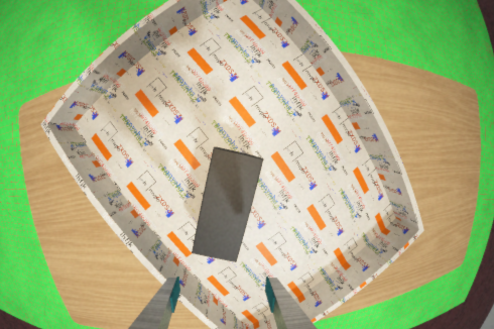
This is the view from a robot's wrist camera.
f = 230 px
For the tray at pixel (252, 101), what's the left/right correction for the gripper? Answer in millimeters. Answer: 25 mm right.
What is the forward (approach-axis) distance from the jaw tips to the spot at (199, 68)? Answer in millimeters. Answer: 99 mm.
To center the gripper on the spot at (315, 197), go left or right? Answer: Right.
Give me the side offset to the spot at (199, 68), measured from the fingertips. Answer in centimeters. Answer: 2.0 cm left.
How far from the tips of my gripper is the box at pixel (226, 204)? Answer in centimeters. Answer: 5.7 cm.
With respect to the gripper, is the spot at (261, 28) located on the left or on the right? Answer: Right.
